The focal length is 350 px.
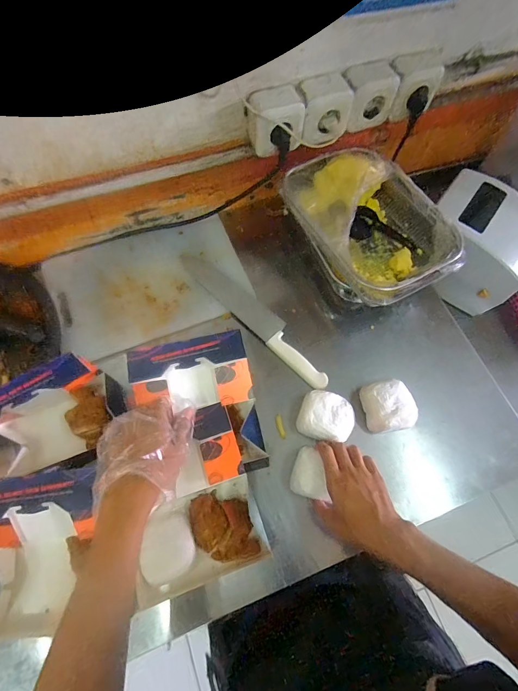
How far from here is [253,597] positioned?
0.476 m

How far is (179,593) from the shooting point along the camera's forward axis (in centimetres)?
46.1

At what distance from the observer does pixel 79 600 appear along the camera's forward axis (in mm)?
293

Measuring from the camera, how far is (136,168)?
1.865ft

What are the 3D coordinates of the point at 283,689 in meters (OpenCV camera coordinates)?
(0.027, 0.375, 0.383)

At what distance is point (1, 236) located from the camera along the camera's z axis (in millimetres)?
600

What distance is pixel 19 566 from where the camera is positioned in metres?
0.476

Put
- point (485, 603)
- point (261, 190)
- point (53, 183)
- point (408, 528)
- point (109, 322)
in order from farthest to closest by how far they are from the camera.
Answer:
point (261, 190)
point (109, 322)
point (53, 183)
point (408, 528)
point (485, 603)

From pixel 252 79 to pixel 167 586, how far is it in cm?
71.5

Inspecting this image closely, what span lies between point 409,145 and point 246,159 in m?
0.379

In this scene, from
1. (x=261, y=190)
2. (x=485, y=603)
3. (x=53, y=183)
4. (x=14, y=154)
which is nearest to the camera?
(x=485, y=603)

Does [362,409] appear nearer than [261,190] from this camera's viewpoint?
Yes

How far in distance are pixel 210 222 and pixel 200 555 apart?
0.573 meters

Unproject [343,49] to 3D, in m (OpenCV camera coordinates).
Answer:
(0.123, -0.432, 0.514)

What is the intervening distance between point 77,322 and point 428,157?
817mm

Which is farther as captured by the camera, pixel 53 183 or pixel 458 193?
pixel 458 193

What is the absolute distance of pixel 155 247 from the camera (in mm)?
676

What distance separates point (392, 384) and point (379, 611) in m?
0.294

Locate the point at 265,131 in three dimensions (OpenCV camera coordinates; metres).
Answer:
(0.010, -0.328, 0.539)

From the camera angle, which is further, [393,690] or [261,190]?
[261,190]

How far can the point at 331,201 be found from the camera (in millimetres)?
613

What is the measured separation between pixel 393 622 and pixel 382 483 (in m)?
0.152

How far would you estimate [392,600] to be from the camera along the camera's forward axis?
433 millimetres
